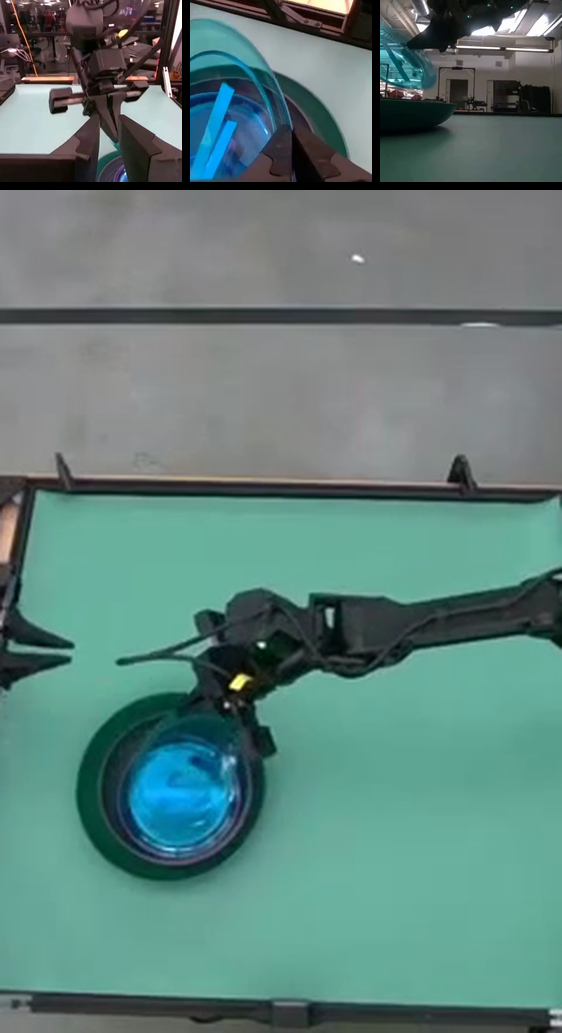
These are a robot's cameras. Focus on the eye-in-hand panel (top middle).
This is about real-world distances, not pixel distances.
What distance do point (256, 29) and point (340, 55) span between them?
16.1 cm

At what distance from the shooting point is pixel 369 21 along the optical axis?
1.216 feet

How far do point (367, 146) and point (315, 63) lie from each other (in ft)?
0.510

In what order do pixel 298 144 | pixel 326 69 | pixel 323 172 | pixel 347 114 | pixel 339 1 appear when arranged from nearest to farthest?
pixel 323 172
pixel 298 144
pixel 347 114
pixel 326 69
pixel 339 1

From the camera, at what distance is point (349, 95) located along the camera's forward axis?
33.4 cm

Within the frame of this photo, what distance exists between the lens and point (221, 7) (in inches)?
17.99

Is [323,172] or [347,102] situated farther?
[347,102]

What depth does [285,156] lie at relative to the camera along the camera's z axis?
7.2cm

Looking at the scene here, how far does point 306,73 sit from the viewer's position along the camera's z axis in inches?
14.03

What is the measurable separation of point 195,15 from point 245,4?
0.105 meters

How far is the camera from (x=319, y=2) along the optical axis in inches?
19.56

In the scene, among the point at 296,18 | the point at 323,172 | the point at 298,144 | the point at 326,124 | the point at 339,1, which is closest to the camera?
the point at 323,172

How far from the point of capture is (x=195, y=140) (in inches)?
5.76

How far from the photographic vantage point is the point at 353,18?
0.384 meters

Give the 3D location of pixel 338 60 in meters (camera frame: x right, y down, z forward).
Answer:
(0.095, -0.049, 0.380)

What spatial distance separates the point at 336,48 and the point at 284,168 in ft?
1.185

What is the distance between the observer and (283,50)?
0.390m

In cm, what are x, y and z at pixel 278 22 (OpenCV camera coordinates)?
(-0.5, -12.8, 43.0)

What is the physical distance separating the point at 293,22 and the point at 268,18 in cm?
4.9

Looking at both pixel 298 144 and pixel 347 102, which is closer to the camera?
pixel 298 144

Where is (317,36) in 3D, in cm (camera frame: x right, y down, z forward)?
(6.5, -9.9, 42.0)

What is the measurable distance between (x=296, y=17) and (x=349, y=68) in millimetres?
138

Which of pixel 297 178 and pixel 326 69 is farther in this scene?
pixel 326 69
